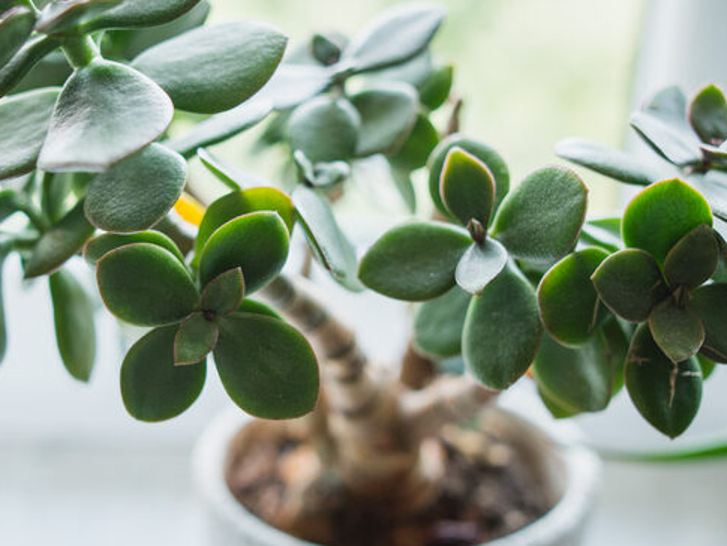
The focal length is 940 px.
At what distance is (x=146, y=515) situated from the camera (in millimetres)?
735

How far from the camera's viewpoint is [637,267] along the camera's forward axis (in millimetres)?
279

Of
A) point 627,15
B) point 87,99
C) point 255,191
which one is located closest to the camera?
point 87,99

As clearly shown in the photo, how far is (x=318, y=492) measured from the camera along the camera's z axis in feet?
1.59

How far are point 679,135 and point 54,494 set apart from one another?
1.97 ft

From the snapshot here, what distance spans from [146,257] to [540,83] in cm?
60

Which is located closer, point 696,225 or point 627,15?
point 696,225

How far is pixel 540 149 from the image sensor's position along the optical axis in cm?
83

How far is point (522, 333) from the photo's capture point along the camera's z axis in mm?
294

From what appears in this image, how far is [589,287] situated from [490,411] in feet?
0.98

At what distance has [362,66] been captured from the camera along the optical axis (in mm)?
361

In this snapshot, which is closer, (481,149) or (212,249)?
(212,249)

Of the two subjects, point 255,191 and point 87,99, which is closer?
point 87,99

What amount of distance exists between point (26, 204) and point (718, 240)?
23cm

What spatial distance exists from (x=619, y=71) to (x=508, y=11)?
10 cm

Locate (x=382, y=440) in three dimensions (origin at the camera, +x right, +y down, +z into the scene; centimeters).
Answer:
(1, 8, 46)

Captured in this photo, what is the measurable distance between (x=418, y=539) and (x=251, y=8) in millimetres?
483

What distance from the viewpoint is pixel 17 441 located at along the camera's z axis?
799 mm

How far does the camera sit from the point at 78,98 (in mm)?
252

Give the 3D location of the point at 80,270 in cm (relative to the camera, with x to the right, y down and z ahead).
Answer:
(-13, 0, 42)

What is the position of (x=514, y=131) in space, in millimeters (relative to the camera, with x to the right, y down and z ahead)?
(129, -122, 822)

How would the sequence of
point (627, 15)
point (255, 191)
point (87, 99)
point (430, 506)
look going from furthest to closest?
point (627, 15), point (430, 506), point (255, 191), point (87, 99)

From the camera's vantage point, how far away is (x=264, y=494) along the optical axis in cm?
52
